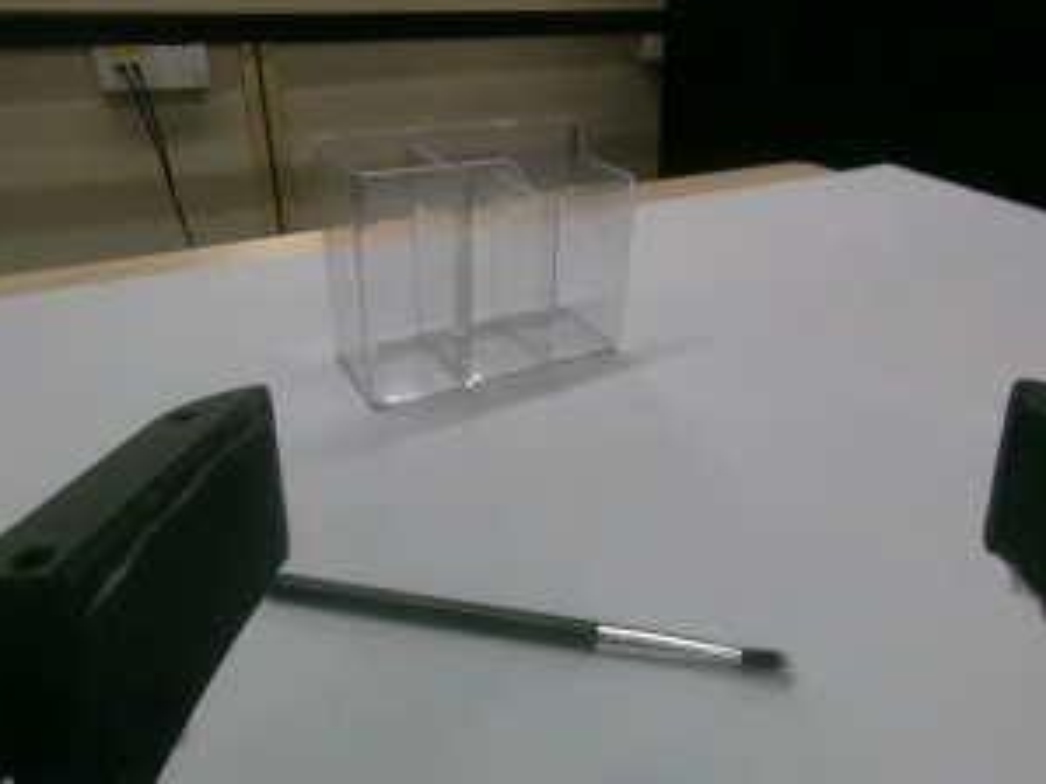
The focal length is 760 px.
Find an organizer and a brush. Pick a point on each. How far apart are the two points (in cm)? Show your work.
Organizer: at (477, 257), depth ≈ 30.7 cm
Brush: at (526, 621), depth ≈ 22.4 cm
Gap across the image ≈ 12.1 cm
Depth gap = 30.7 - 22.4 = 8.3 cm
Total distance = √(gap across the image² + depth gap²) = √(12.1² + 8.3²) = 14.7 cm
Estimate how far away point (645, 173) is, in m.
2.05
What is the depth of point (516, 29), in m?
1.24
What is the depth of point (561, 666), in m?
0.21
